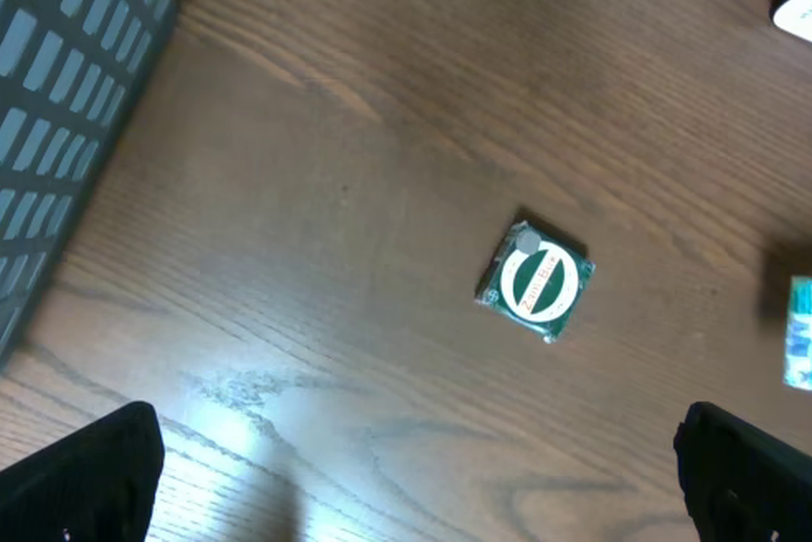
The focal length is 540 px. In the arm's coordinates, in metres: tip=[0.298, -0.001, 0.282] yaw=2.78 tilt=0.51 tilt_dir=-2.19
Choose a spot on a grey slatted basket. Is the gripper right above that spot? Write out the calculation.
Grey slatted basket: at (27, 28)
Spot straight below the gripper: (355, 306)
Error right in the picture ~ -0.137 m
Error up in the picture ~ 0.121 m
Picture right, in the arm's axes = (cos(yaw), sin(yaw)) = (cos(2.78), sin(2.78)) = (-0.935, 0.354)
Picture up, in the arm's axes = (-sin(yaw), cos(yaw)) = (-0.354, -0.935)
Move = error right * picture right + error up * picture up = -0.137 * (-0.935, 0.354) + 0.121 * (-0.354, -0.935) = (0.085, -0.162) m
Target = tip + move = (0.298, -0.001) + (0.085, -0.162) = (0.383, -0.163) m
Distance to move = sqrt(0.085**2 + (-0.162)**2) = 0.183 m
Lined up (within 0.02 m)? 0.183 >= 0.02, so no
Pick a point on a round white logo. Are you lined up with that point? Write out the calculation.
Round white logo: at (522, 308)
Spot straight below the gripper: (355, 306)
Error right in the picture ~ 0.115 m
Error up in the picture ~ 0.001 m
Picture right, in the arm's axes = (cos(yaw), sin(yaw)) = (cos(2.78), sin(2.78)) = (-0.935, 0.354)
Picture up, in the arm's axes = (-sin(yaw), cos(yaw)) = (-0.354, -0.935)
Move = error right * picture right + error up * picture up = 0.115 * (-0.935, 0.354) + 0.001 * (-0.354, -0.935) = (-0.108, 0.040) m
Target = tip + move = (0.298, -0.001) + (-0.108, 0.040) = (0.190, 0.039) m
Distance to move = sqrt((-0.108)**2 + 0.040**2) = 0.115 m
Lined up (within 0.02 m)? 0.115 >= 0.02, so no
